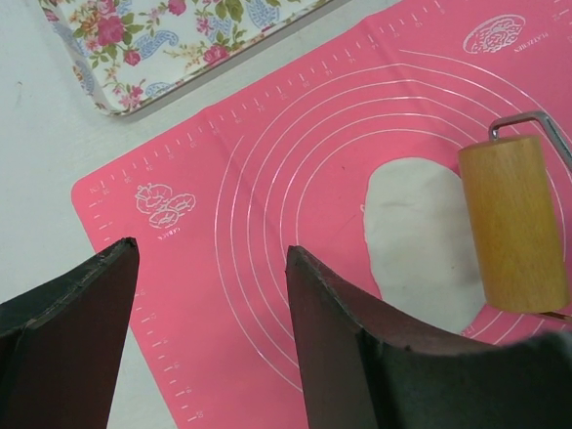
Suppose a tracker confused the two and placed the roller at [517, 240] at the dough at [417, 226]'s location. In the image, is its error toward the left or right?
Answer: Left.
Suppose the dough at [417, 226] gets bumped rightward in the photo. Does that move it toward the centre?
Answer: No.
